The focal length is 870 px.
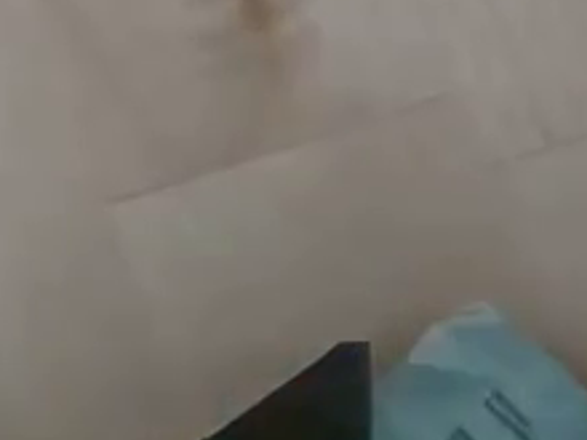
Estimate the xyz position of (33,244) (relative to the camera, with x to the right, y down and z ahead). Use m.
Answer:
(-0.034, 0.003, 0.119)

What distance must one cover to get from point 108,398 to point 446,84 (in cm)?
6.2

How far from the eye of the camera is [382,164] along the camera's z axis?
0.115 m

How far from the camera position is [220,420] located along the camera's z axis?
0.382 ft

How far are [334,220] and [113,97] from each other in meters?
0.034

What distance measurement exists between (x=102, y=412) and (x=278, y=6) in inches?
2.31

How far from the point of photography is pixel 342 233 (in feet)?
0.378

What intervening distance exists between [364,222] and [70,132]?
0.134 feet

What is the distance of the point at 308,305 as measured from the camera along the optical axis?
115 millimetres

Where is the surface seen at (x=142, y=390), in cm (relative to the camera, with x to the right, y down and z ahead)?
(-1.9, 2.3, 11.7)

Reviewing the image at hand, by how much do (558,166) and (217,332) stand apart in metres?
0.051

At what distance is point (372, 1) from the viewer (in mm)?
116

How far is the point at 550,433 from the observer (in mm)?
111

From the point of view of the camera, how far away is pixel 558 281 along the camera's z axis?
0.368 ft

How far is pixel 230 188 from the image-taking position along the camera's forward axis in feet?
0.384

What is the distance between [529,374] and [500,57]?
0.141ft

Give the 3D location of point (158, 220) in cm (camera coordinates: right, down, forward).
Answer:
(-1.7, 0.0, 11.8)

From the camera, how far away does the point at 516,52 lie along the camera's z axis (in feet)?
0.373
